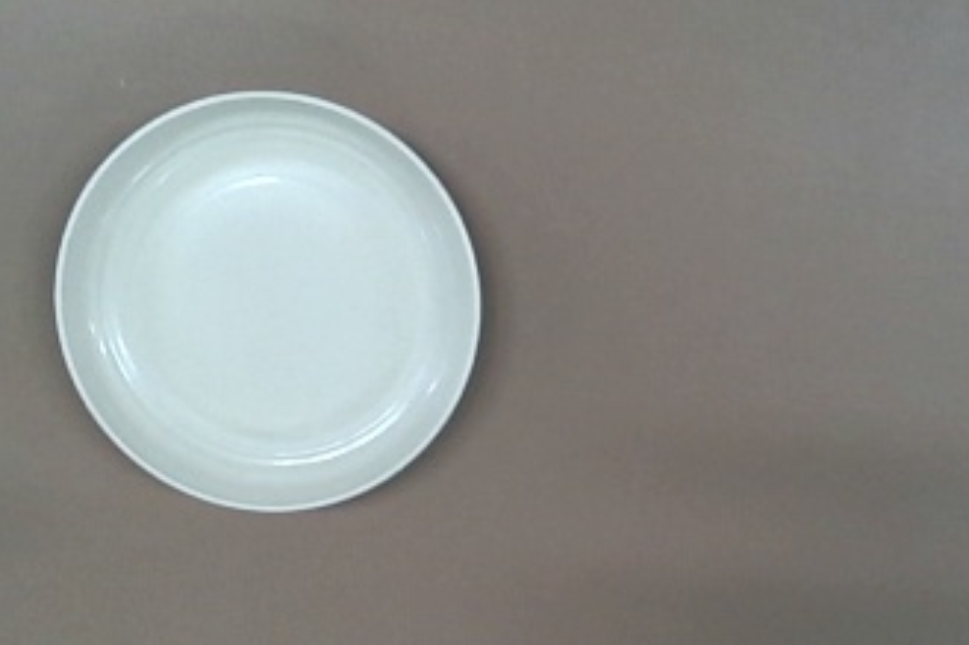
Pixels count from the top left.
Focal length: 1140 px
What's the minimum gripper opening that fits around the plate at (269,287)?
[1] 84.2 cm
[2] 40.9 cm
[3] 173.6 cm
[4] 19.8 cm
[4] 19.8 cm
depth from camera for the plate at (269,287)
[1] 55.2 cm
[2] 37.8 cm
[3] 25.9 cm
[1] 55.2 cm
